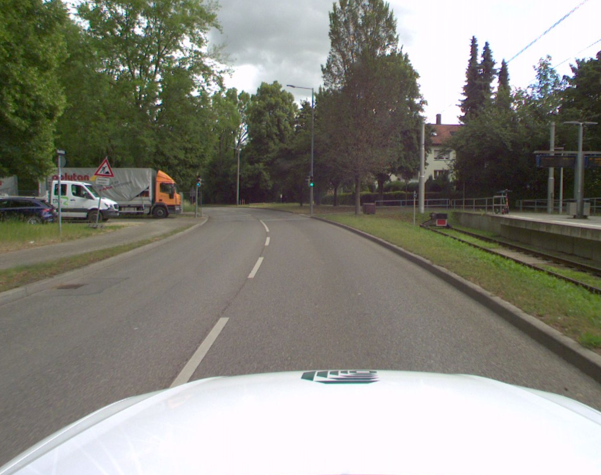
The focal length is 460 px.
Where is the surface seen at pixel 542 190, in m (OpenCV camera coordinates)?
(21.16, -4.05, 38.55)

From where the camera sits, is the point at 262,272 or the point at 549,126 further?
the point at 549,126

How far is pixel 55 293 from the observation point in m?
8.25

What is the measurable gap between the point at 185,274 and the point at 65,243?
7.14 m

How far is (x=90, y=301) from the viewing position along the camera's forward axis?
748cm

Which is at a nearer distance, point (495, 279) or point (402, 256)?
point (495, 279)

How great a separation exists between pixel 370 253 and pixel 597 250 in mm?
7746

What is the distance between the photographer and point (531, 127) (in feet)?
116

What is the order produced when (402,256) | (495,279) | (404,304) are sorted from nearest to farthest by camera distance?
(404,304) → (495,279) → (402,256)

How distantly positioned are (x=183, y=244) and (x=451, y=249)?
9513mm

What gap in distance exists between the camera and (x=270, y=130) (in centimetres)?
7498

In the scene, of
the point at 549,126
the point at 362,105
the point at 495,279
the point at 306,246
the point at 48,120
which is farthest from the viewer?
the point at 549,126

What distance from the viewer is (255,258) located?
472 inches

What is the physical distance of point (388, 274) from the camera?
8.92m

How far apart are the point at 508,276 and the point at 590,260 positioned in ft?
28.9

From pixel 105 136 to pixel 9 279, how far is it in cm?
2477

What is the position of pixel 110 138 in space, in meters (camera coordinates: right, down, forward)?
(-12.58, -6.58, 31.34)

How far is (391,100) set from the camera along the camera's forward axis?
90.6ft

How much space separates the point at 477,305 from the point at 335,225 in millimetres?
18079

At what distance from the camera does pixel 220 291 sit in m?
8.02

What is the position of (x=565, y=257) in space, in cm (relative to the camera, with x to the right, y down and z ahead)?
(882, 63, 1480)

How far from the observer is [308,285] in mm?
8290

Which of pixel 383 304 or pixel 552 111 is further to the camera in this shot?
pixel 552 111
